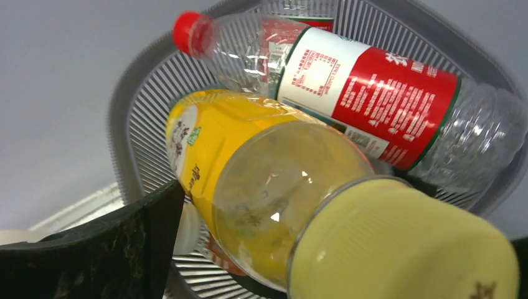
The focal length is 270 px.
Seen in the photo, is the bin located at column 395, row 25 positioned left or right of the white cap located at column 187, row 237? right
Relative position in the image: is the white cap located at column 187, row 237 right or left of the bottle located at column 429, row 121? left
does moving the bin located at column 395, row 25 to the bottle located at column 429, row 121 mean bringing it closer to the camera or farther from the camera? closer
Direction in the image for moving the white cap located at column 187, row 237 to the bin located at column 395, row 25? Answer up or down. up
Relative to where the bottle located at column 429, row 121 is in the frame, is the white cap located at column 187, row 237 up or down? down
